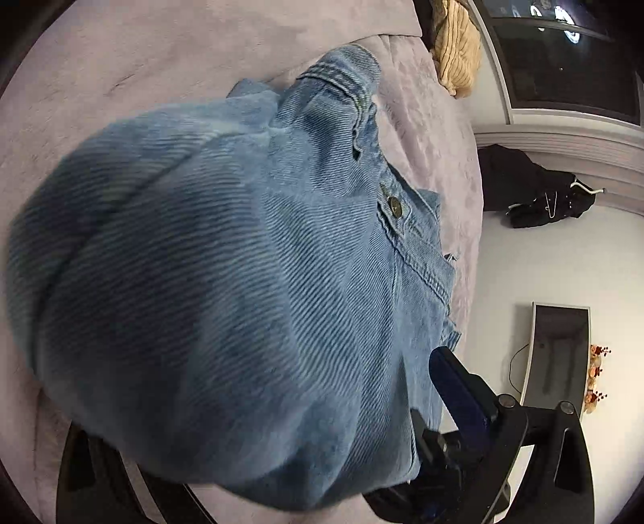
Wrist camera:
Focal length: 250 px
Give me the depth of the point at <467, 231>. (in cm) That's 65.7 centimetres.
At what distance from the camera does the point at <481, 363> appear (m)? 1.172 metres, roughly.
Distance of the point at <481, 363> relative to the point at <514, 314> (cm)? That's roughly 36.5 centimetres.
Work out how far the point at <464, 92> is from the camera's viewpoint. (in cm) The point at <464, 92> sits about 62.6 centimetres away.
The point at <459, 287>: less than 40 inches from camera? yes
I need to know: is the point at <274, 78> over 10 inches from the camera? no
